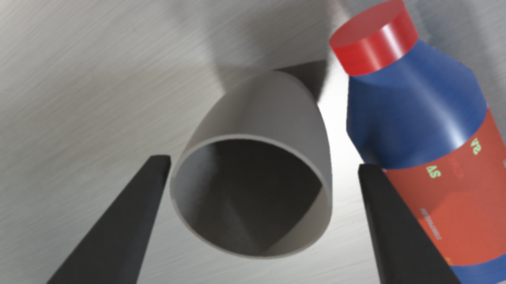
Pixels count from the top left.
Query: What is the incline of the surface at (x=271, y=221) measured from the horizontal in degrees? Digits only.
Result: 88
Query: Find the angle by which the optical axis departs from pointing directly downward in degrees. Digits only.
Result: 35
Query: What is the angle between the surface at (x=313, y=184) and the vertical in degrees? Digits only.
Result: 6
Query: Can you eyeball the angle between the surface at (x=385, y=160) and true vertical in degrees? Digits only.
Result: 59
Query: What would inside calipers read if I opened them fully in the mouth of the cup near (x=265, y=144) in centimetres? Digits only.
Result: 6
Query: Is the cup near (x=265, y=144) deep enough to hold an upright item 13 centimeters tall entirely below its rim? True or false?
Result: false
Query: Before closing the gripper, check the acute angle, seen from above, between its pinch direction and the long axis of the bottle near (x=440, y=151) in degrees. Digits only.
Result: 56
